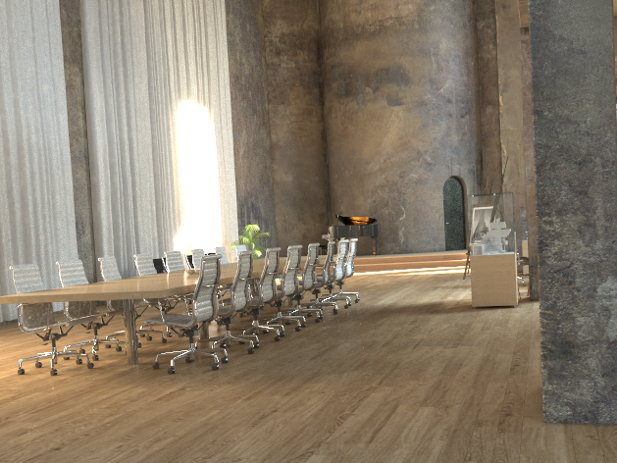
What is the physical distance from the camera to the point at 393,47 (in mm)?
26377

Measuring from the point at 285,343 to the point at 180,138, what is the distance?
12.0 meters

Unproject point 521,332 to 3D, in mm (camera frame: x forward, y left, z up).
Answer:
(9035, -2234, -1059)

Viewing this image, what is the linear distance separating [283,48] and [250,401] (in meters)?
22.9

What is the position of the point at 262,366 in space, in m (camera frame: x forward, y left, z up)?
(7.66, 0.41, -1.21)

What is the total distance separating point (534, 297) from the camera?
12393 mm

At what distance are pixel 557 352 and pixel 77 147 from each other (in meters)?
12.7

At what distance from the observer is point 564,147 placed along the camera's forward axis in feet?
16.0

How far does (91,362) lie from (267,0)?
21.0m

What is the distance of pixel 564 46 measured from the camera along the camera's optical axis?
16.0 feet

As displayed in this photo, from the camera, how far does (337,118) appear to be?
27.6 m

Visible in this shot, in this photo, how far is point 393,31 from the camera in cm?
2637

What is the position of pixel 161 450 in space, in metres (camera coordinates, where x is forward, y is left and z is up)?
(4.76, 0.83, -1.23)

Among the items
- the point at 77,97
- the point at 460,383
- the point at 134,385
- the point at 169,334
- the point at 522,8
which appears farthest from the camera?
the point at 77,97

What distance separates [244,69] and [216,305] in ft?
60.6

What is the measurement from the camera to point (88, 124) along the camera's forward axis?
53.7ft

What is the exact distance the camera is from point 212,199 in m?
21.9

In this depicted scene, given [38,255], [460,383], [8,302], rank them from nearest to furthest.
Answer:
[460,383] → [8,302] → [38,255]

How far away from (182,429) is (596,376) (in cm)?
248

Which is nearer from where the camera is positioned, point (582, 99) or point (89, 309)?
point (582, 99)

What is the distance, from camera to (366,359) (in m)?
7.72

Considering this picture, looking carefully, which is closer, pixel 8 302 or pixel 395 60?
pixel 8 302

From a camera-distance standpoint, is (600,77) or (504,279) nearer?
(600,77)
